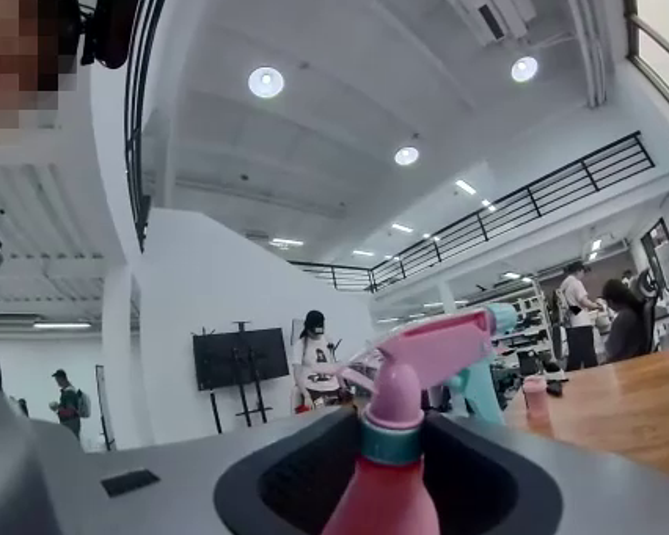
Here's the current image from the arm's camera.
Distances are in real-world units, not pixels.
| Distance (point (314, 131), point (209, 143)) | 1.81 m |
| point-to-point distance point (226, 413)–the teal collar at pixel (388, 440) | 3.31 m |
